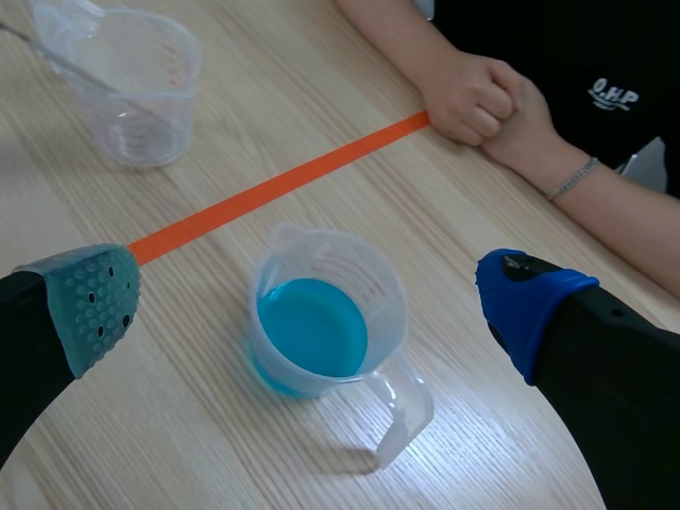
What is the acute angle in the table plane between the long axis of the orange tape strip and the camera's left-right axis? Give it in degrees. 42 deg
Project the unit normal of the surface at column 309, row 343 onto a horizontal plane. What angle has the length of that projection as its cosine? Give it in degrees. 83 deg
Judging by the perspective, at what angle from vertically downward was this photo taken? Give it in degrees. 35 deg
